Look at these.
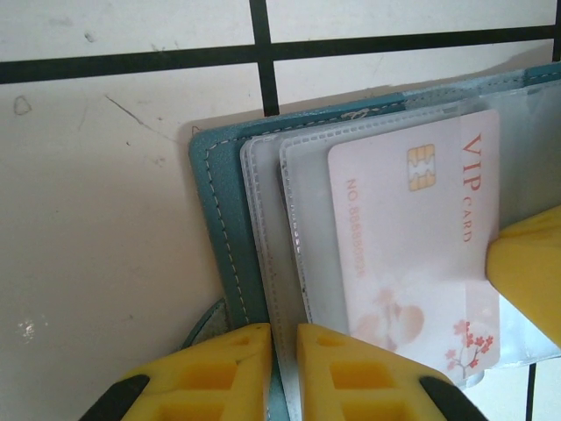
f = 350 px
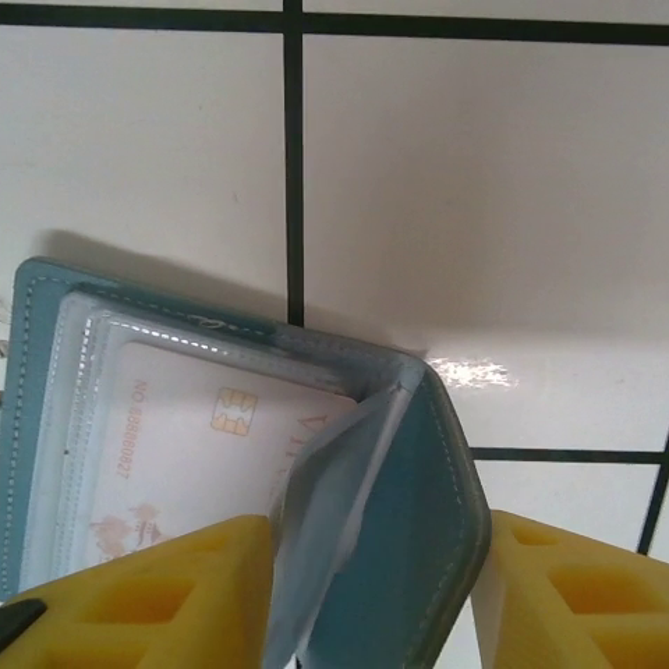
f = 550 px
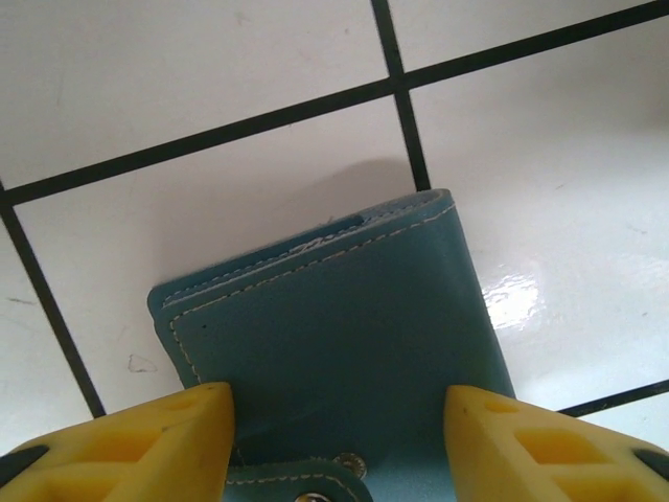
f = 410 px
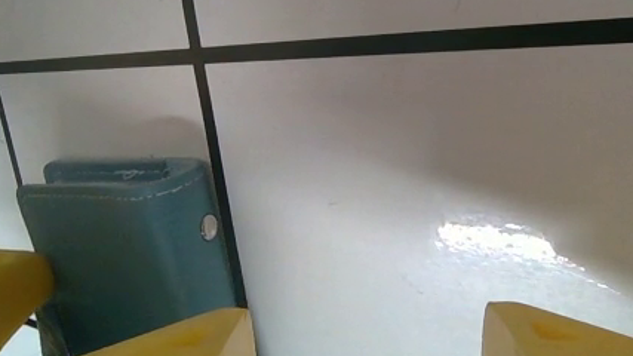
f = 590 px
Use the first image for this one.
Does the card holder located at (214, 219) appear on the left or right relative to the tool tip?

left

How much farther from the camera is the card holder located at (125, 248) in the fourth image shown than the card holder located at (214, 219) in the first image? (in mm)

61

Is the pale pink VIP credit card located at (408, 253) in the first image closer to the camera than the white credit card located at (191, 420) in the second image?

yes

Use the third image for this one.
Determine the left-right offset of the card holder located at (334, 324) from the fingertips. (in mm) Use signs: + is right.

-1

